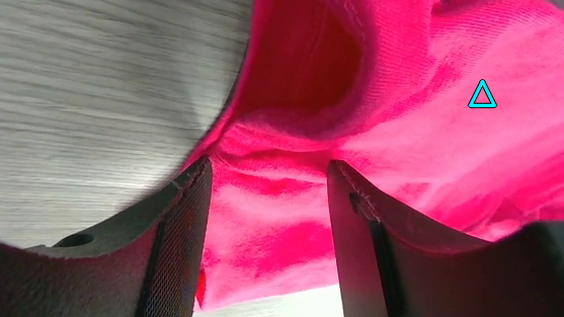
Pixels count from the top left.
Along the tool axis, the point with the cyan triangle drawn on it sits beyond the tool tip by 2.0 cm.
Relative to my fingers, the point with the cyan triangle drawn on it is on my right.
